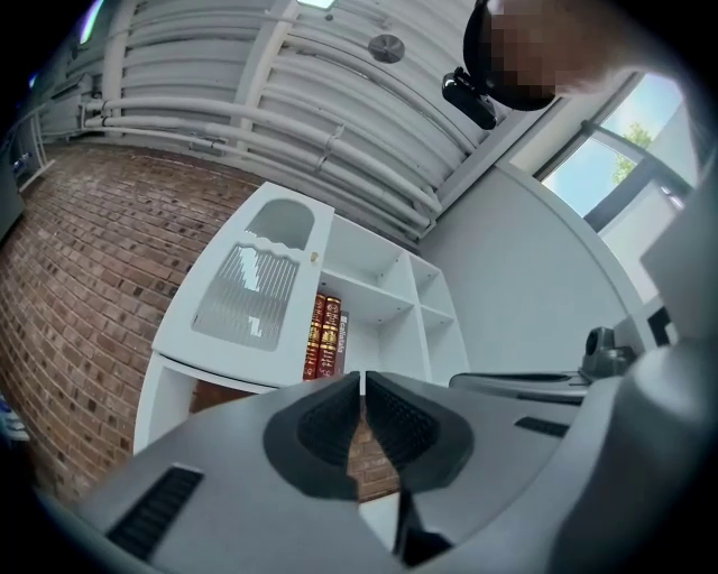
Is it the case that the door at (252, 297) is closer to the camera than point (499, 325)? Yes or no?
Yes.
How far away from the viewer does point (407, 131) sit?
Point (407, 131) sits about 108.1 centimetres away.
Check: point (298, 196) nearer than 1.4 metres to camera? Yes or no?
Yes.
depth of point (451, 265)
Somewhere near 121.8 centimetres.
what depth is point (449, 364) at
Approximately 68.3 centimetres.
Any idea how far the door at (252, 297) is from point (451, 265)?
It comes to 130.6 centimetres.
